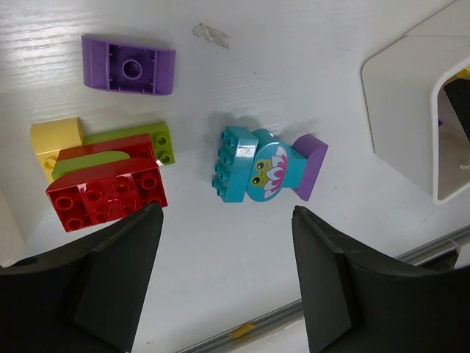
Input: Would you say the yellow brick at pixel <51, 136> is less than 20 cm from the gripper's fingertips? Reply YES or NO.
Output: YES
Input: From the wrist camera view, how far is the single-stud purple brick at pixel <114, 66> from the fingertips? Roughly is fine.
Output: Around 13 cm
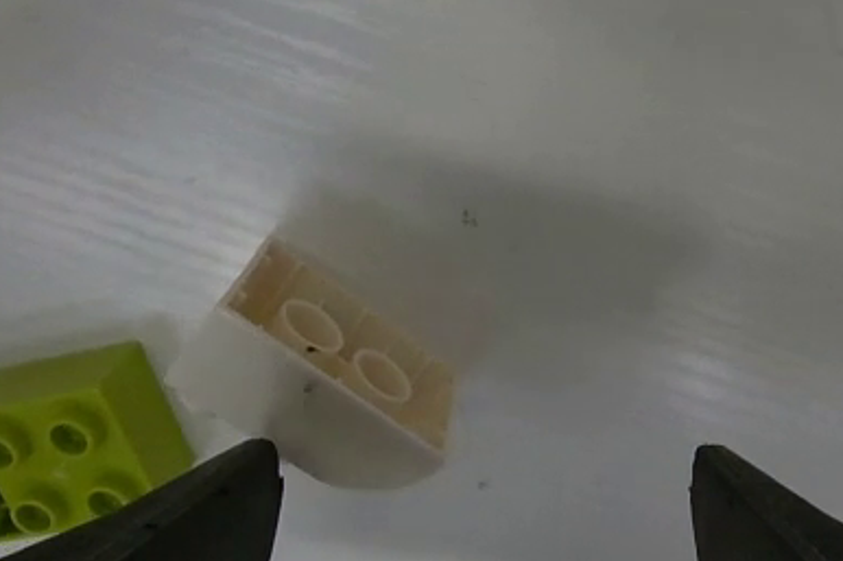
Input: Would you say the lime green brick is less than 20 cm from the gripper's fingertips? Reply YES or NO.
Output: YES
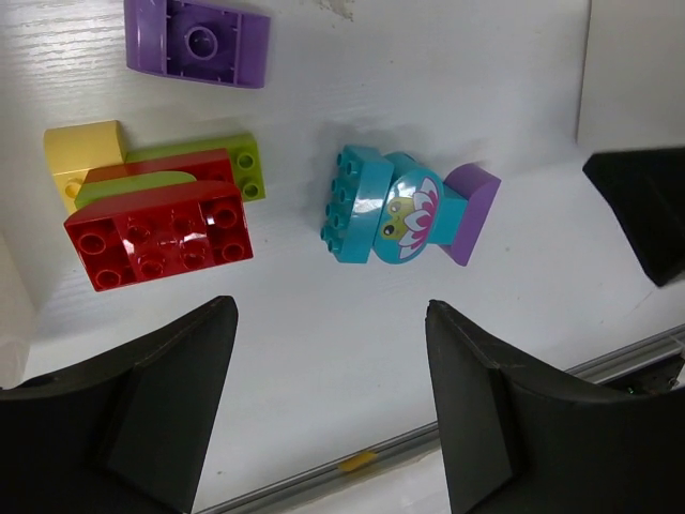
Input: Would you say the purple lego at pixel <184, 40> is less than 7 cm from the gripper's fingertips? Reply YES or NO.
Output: NO
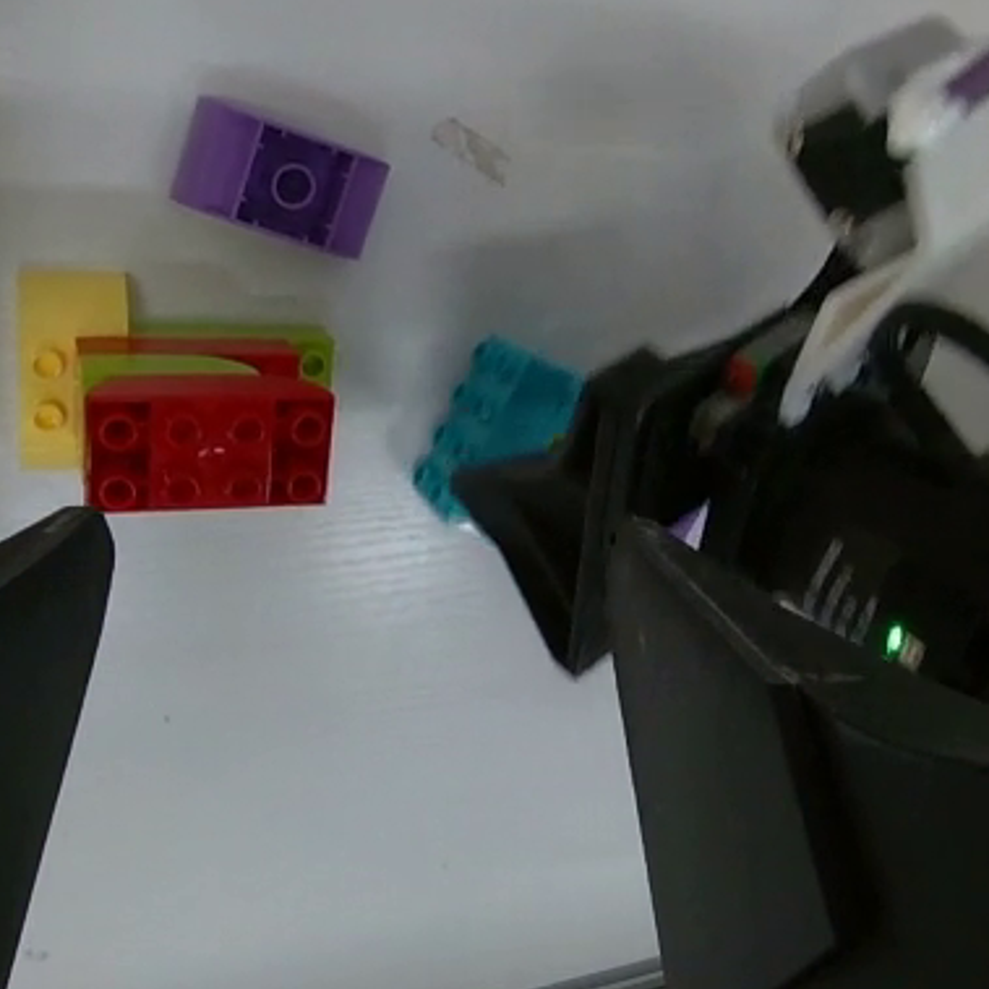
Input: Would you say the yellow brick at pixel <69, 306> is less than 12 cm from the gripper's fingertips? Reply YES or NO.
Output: NO
